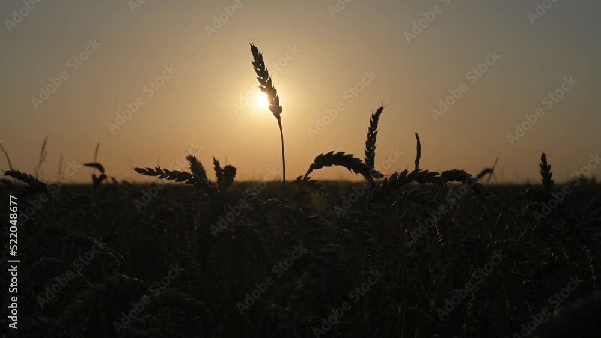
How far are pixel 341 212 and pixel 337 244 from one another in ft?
3.10

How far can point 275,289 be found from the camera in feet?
11.6

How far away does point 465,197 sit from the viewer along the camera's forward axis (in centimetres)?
891

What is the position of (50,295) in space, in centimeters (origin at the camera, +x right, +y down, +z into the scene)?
(-161, 81, 297)

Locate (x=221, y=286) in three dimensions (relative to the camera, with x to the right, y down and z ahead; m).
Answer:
(-0.61, 0.90, 3.55)

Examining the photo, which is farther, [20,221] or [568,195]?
[568,195]

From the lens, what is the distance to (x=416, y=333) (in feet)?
10.3

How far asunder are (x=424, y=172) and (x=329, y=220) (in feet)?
5.97

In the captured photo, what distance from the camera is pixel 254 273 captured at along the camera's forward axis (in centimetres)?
393

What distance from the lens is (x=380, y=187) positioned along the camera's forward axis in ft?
9.27

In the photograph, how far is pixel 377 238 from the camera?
4.23m

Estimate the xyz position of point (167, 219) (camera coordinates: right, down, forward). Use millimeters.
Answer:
(-1893, 721, 6609)

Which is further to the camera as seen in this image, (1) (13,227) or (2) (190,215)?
(2) (190,215)

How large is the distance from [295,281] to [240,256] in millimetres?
2016

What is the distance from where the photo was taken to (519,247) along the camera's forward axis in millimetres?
3180

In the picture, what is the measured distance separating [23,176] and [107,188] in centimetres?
508

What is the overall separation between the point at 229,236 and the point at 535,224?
6.52 feet

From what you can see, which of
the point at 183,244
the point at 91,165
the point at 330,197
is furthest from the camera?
the point at 91,165

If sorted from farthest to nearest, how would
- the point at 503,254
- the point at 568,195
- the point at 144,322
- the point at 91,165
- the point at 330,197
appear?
the point at 568,195 → the point at 91,165 → the point at 330,197 → the point at 503,254 → the point at 144,322

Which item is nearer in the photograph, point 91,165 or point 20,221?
point 20,221

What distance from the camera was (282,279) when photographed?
3.30 meters

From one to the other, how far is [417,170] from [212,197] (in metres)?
1.28

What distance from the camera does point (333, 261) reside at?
163 cm
